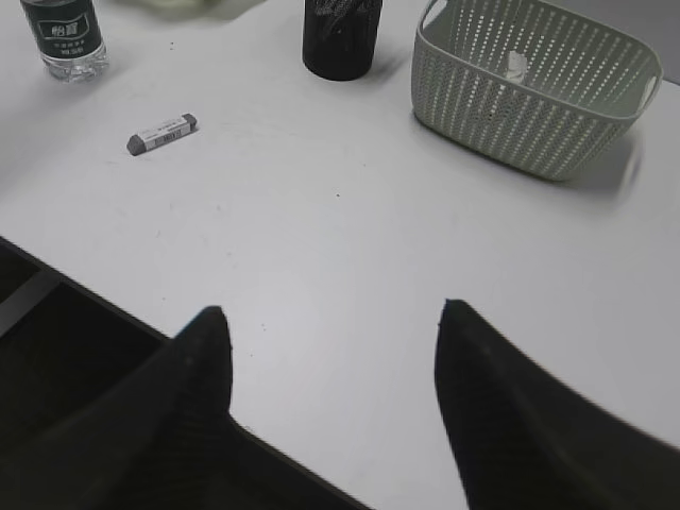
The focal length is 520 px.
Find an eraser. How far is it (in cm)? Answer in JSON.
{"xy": [147, 140], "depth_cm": 45.1}
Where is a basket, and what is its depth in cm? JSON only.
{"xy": [544, 116], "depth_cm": 42.4}
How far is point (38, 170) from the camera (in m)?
0.431
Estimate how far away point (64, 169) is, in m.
0.434
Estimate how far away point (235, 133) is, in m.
0.480
